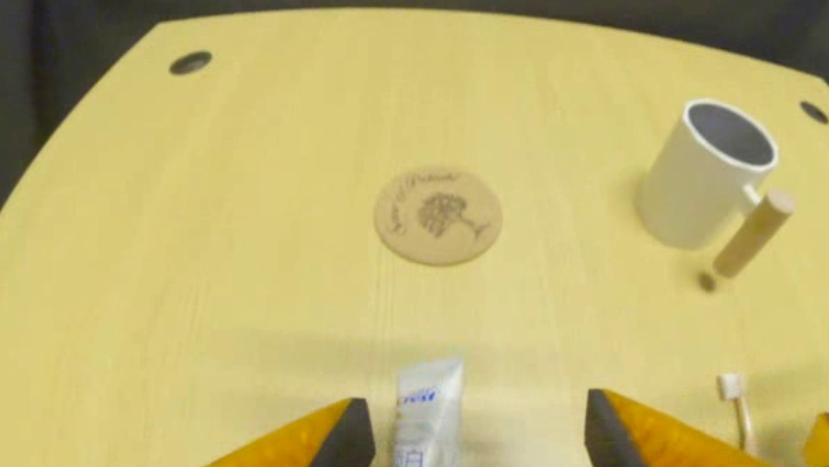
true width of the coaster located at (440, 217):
99mm.
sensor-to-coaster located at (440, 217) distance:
348mm.
